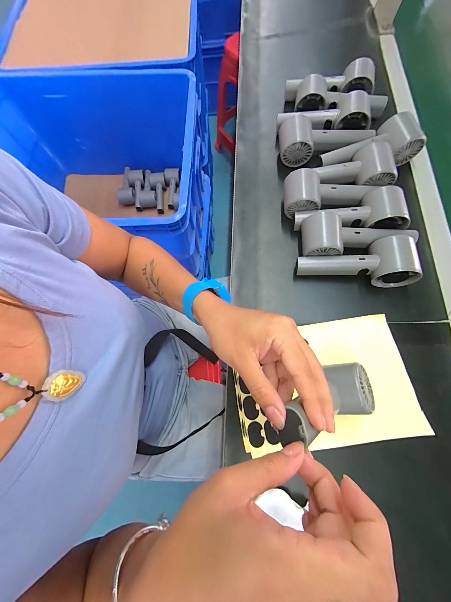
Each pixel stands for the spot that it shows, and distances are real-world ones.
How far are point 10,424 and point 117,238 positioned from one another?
0.731ft

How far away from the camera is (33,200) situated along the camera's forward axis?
0.620 feet

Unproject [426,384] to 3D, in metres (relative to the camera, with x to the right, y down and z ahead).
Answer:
(0.264, 0.109, 0.302)

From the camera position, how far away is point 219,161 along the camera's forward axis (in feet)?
4.686

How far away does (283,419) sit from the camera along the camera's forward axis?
0.176 m

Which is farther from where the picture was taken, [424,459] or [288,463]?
[424,459]

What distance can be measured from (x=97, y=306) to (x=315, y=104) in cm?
50.9

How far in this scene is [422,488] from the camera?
259 millimetres

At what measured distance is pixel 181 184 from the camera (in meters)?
0.519

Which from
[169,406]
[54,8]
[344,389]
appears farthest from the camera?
[54,8]

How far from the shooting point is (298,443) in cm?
16.5

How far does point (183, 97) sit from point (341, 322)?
2.449ft

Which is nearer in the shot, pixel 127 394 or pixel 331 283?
pixel 127 394

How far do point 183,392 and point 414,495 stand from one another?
0.364 m

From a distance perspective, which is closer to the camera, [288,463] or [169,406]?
[288,463]

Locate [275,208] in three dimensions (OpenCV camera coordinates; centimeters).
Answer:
(8.8, -16.2, 40.5)

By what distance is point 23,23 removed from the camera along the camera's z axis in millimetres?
1285

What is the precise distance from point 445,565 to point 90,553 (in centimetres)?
37.8

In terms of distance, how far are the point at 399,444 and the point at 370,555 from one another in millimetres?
238

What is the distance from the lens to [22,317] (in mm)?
163

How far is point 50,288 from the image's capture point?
18.1 cm

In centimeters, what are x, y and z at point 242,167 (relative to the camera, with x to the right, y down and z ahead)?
(3.3, -25.8, 44.4)

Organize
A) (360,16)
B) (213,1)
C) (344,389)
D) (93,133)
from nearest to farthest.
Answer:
(344,389)
(360,16)
(93,133)
(213,1)
